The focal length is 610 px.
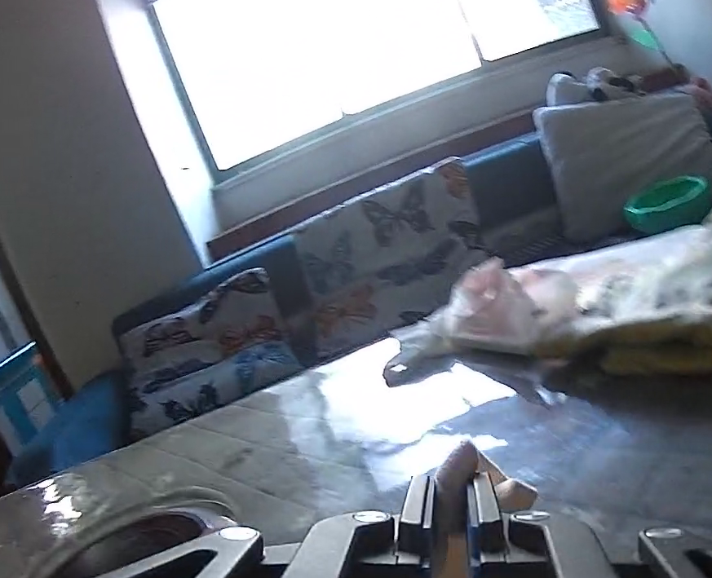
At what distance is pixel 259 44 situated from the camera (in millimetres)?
2763

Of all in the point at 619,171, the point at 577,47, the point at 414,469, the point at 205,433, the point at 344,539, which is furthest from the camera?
the point at 577,47

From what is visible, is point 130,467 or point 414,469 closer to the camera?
point 414,469

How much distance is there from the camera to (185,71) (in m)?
2.792

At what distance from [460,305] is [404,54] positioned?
2457mm

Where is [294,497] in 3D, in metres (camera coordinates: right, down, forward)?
(-0.052, 0.162, 0.455)

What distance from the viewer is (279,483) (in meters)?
0.491

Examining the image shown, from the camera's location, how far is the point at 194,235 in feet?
7.506

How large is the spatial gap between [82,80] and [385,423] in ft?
7.019

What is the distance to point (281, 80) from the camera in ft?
9.219

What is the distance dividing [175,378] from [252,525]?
1618 millimetres

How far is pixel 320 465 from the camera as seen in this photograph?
1.609 ft

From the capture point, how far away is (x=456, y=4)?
8.844 feet

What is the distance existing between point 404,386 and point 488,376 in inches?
3.67

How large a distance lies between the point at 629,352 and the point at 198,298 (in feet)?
6.223

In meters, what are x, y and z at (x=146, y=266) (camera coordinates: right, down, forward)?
(-0.813, -0.095, 2.249)

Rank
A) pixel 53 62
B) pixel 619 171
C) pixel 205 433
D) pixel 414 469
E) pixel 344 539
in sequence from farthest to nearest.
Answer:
1. pixel 53 62
2. pixel 619 171
3. pixel 205 433
4. pixel 414 469
5. pixel 344 539

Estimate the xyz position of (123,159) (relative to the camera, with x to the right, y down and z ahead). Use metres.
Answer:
(-0.895, -0.501, 2.165)

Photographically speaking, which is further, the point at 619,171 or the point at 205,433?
the point at 619,171

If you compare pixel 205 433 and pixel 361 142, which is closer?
pixel 205 433

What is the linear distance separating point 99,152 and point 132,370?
83.4cm

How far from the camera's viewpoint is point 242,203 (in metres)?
2.775

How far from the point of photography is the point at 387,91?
2.810 meters
